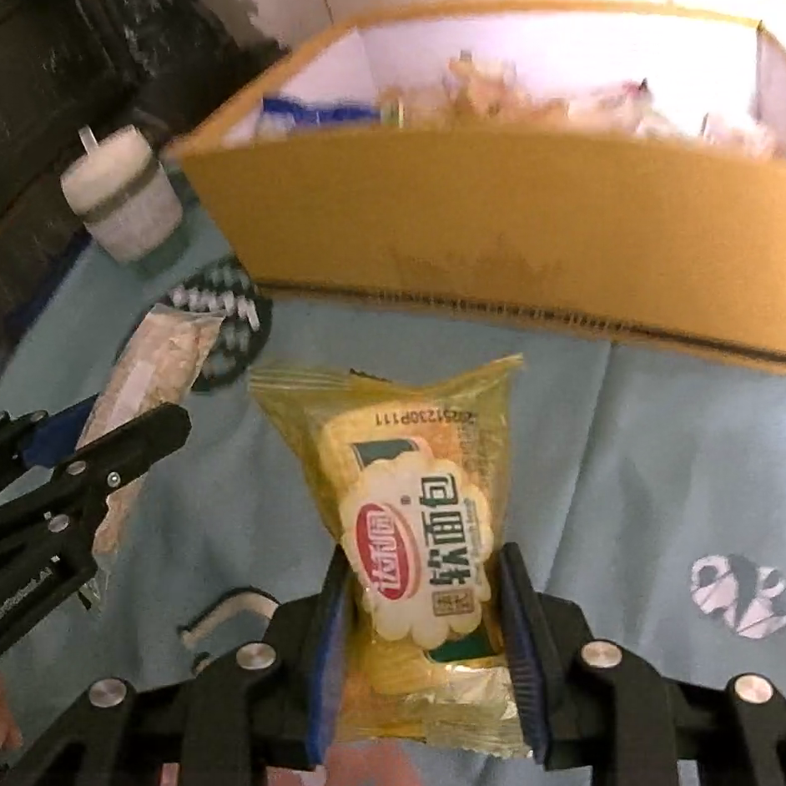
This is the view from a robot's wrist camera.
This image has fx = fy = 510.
**Is a leftward sweep from the image centre the one that risks meeting the yellow box located at (675, 244)?**
No.

**Hooking the yellow box located at (675, 244) and towing it rightward across the picture would take it which way, away from the centre or toward the centre?**
Away from the centre.

